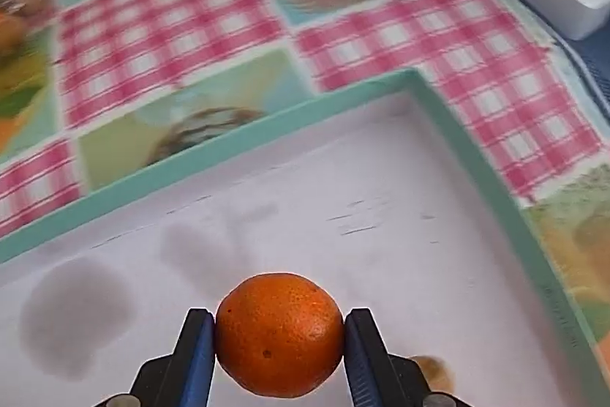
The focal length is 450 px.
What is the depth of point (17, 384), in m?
0.167
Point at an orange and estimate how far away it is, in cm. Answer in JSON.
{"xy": [278, 326], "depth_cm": 11.1}
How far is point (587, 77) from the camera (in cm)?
19.5
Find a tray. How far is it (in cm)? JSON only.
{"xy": [363, 190], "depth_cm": 18.6}
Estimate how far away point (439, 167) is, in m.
0.185
